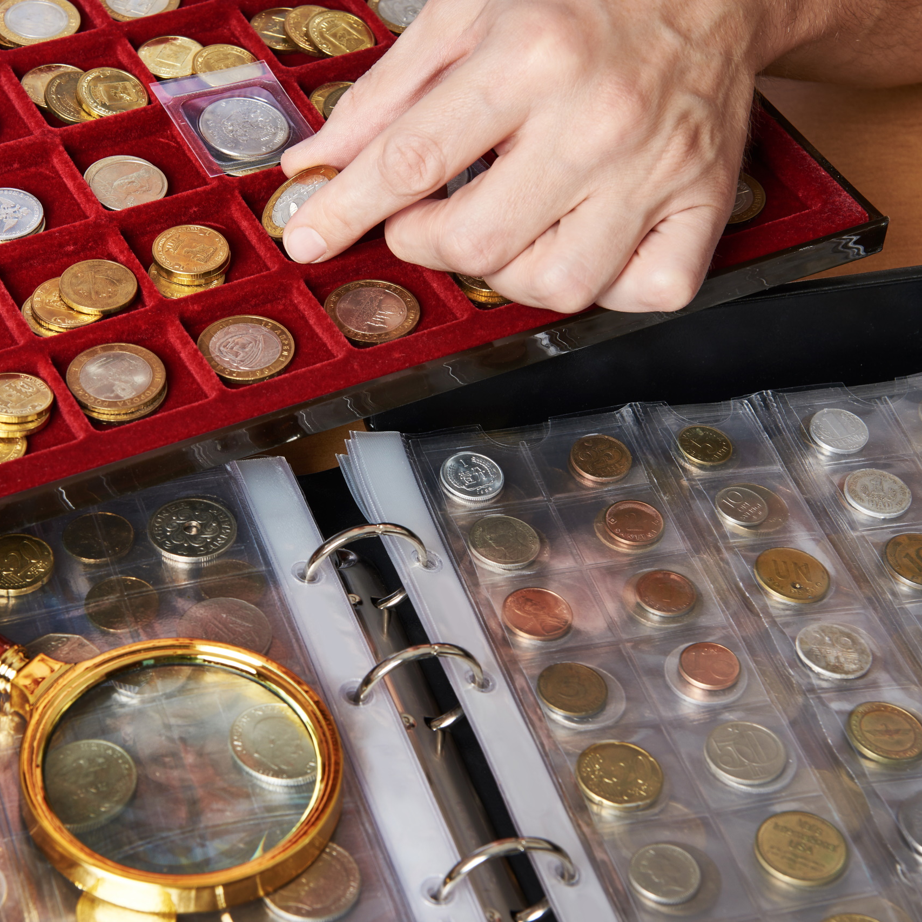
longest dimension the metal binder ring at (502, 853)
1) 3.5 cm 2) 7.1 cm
1)
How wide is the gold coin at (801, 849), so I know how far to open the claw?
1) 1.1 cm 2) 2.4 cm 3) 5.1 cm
2)
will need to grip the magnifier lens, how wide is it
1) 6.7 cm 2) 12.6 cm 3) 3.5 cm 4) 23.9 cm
1)
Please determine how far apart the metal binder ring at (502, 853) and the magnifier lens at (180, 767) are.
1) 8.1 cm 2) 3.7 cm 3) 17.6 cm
1)
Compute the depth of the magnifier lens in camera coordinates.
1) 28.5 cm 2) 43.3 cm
2)
